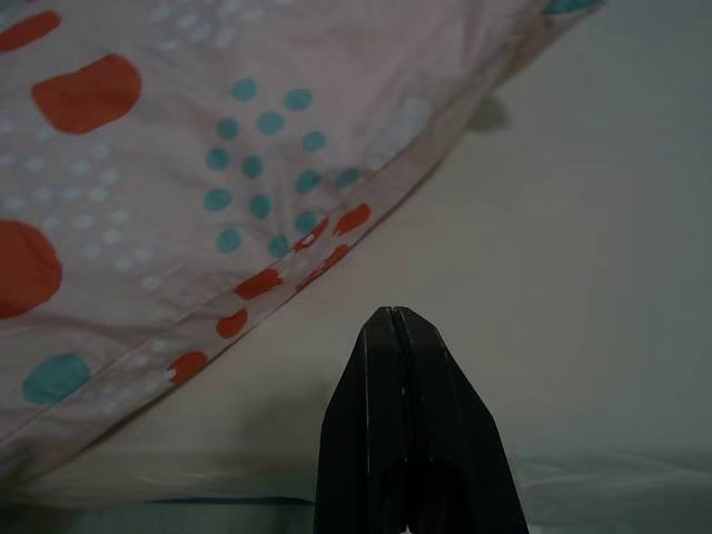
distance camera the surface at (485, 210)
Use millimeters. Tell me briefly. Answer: Along the camera's viewing axis, the surface at (485, 210) is 365 mm out.
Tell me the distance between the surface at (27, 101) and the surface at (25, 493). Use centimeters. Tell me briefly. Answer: The Euclidean distance from the surface at (27, 101) to the surface at (25, 493) measures 25.5 cm.
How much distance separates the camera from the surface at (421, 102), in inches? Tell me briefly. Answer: In camera coordinates, the surface at (421, 102) has a depth of 10.6 in.
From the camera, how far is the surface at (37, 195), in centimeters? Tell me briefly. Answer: Along the camera's viewing axis, the surface at (37, 195) is 24.3 cm out.
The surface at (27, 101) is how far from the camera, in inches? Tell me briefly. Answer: Relative to the camera, the surface at (27, 101) sits at a depth of 10.5 in.
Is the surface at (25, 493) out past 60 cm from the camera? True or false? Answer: False
